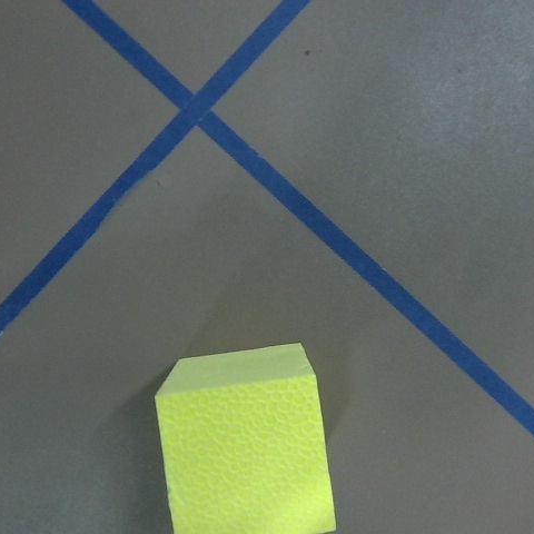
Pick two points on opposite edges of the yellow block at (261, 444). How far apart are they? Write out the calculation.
Physical size ~ 5.9 cm
Edge pixels: (164, 457), (324, 436)
Size in pixels = sqrt((324 - 164)**2 + (457 - 436)**2) = 161 px
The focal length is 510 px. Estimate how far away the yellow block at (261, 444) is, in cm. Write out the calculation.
Depth = focal length * physical size / size in pixels = 510 * 5.9 / 161 = 18.7 cm
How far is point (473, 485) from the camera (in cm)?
25.5
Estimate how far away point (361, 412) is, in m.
0.252
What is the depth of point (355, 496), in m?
0.254
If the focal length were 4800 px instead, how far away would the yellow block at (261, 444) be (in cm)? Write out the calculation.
Depth = focal length * physical size / size in pixels = 4800 * 5.9 / 161 = 175.9 cm
